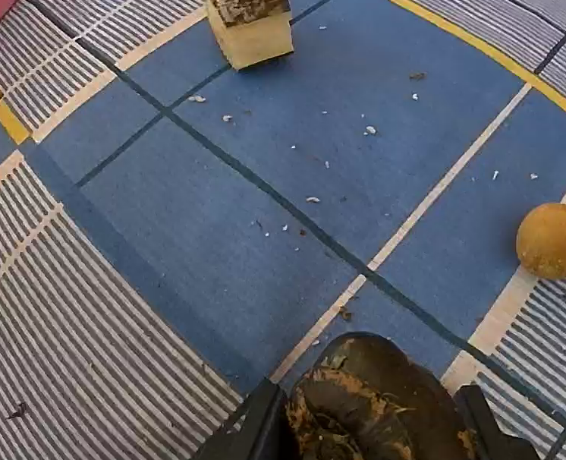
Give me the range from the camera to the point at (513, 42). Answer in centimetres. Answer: 17.3 cm
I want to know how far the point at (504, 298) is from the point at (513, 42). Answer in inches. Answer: 4.6 in
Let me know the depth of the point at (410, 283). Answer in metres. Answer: 0.132 m
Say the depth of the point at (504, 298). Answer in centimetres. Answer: 12.7 cm
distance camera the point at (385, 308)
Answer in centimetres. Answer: 12.9 cm
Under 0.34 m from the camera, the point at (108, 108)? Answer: yep
